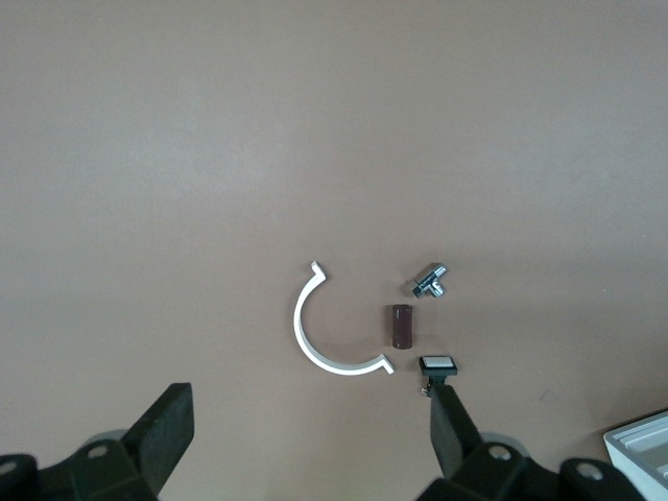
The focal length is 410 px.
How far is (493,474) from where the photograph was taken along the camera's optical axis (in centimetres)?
9.6

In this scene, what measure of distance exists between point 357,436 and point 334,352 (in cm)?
14.4

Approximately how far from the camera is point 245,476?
2.119 ft

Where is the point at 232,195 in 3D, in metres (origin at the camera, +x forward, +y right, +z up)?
(0.586, -0.152, 0.086)

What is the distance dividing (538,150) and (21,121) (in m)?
0.74

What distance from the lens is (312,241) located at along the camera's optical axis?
0.59 meters

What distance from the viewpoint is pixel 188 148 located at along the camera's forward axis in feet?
1.89

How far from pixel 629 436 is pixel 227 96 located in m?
0.78

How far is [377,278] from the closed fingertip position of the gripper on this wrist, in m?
0.44

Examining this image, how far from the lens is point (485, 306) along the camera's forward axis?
60.6 cm

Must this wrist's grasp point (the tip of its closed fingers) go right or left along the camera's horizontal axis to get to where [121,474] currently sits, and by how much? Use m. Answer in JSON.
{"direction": "left", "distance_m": 0.044}

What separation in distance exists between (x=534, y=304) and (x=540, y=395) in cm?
14.6

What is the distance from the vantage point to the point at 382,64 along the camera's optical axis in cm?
56.0

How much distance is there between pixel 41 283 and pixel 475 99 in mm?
694

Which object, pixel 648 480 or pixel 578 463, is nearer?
pixel 578 463

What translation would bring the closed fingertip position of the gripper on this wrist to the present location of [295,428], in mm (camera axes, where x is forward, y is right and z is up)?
(470, -55, -211)

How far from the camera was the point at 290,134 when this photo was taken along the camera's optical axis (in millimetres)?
573

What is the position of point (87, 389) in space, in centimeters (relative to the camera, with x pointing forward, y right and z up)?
(62.8, -39.2, -21.1)

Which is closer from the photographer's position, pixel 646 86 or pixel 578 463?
pixel 578 463

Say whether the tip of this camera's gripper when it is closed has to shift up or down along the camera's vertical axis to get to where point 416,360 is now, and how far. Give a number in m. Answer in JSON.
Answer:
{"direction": "down", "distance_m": 0.099}

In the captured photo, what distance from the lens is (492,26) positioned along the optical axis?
0.55m

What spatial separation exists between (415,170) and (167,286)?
0.41 m

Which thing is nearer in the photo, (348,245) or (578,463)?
(578,463)

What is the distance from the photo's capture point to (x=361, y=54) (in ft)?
1.83

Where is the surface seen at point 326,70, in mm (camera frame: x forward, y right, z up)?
(561, -16, 257)
